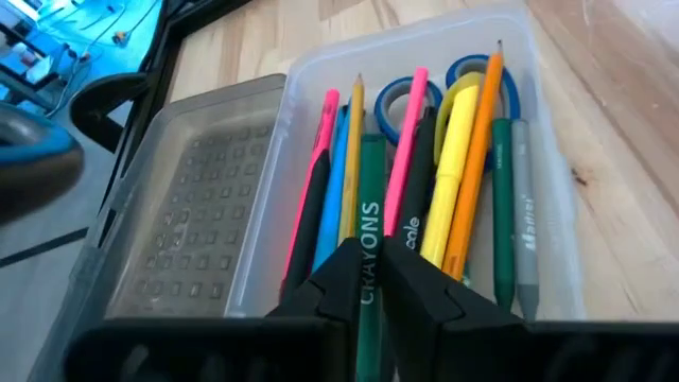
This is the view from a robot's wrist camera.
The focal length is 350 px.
Is the supply box seen at x=535, y=212 beyond where the jaws end up after a 2.7 cm advance along their pointing direction?
[1] No
[2] Yes
[2]
Given the gripper's current pointing direction, how far ahead of the fingertips is the dotted lid seen at x=196, y=212?
[1] 12.4 cm
[2] 19.3 cm
[3] 30.2 cm
[4] 7.9 cm
[1]
Is the supply box seen at x=535, y=212 leftwards compared to the claw?
[1] Yes
[2] No
[2]
